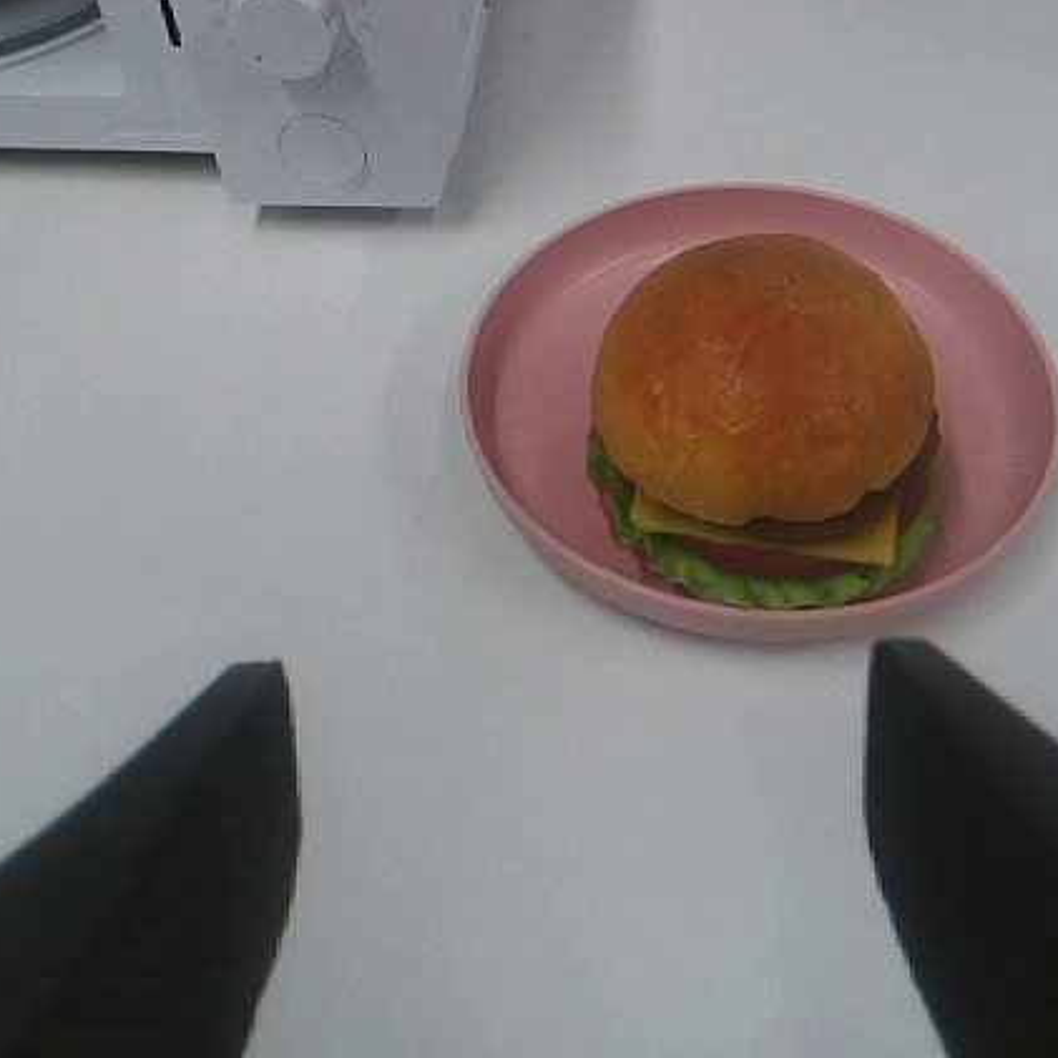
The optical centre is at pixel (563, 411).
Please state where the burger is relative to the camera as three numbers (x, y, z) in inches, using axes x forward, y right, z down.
(13.7, 2.2, 0.4)
